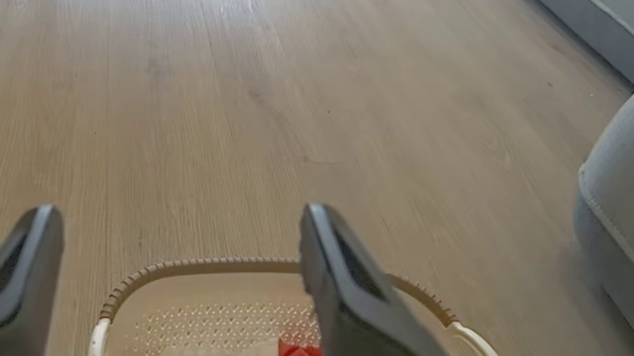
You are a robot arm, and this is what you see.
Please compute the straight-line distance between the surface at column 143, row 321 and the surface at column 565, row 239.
63.4 cm
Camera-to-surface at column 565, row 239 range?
89.8 cm
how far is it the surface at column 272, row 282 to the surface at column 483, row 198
48.3 cm
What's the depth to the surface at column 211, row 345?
52.5 cm
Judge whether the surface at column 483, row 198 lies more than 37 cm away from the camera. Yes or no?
yes
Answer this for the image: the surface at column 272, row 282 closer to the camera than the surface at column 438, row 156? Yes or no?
yes
